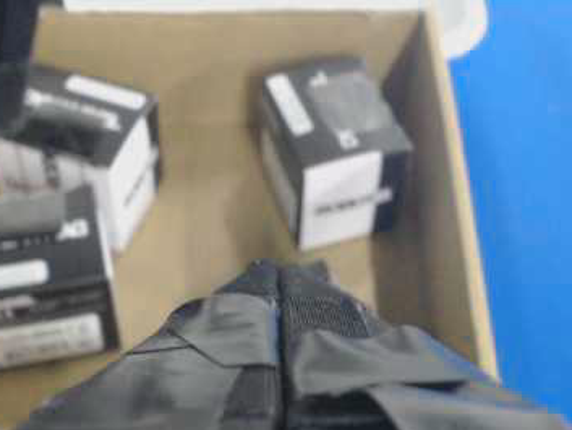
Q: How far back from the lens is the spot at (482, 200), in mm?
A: 471 millimetres.
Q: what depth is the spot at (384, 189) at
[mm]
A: 432 millimetres.
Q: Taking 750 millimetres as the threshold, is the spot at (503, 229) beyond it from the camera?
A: Nope.
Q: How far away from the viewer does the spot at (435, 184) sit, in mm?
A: 419 millimetres.
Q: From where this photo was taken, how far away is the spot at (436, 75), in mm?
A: 426 millimetres.
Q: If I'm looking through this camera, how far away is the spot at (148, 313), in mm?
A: 422 millimetres.
